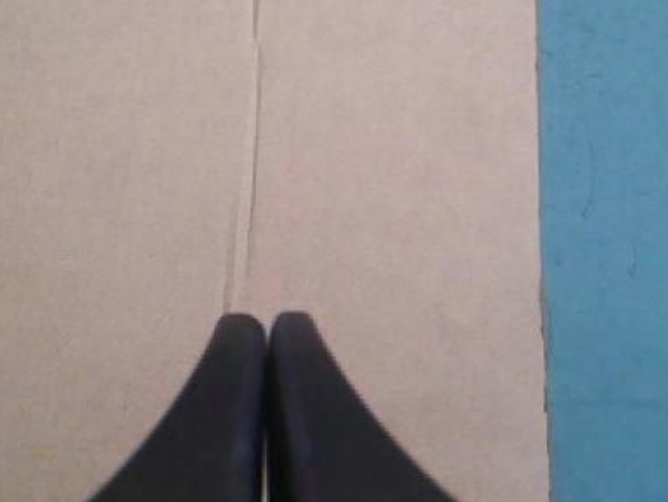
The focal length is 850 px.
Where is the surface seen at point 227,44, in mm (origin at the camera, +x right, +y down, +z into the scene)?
(-38, -75, 304)

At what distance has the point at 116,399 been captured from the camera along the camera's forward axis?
270mm

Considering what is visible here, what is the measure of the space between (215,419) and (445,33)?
0.784 feet

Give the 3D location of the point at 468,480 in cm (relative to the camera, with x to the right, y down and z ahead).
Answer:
(3.8, 6.6, 26.7)

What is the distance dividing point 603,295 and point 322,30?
0.130m

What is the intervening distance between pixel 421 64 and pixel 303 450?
23.3 cm

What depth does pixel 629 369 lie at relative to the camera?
27.7 centimetres

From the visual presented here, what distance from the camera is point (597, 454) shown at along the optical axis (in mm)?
271

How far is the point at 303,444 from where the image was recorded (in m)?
0.088

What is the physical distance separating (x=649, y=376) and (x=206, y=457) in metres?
0.220

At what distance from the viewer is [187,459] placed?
0.275 ft

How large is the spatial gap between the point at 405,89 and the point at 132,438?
147mm

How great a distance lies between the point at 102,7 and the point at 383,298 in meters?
0.149

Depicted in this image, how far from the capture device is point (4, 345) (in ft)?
0.898

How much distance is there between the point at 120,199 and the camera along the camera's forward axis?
0.287 metres

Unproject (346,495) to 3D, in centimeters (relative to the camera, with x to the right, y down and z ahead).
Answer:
(0.1, 2.1, 7.9)

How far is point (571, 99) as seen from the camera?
298mm

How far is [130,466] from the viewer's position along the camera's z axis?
8.2 cm
